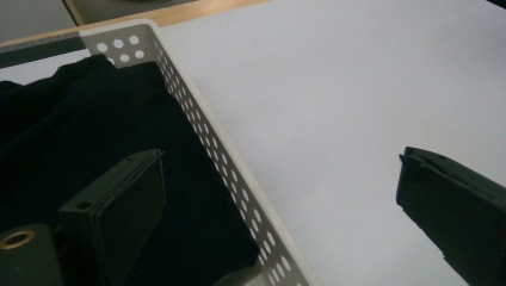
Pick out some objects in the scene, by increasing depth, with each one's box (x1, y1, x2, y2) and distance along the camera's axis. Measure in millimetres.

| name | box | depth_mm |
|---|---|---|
| white plastic basket | [0, 20, 322, 286] | 145 |
| black folded cloth | [0, 55, 259, 286] | 208 |

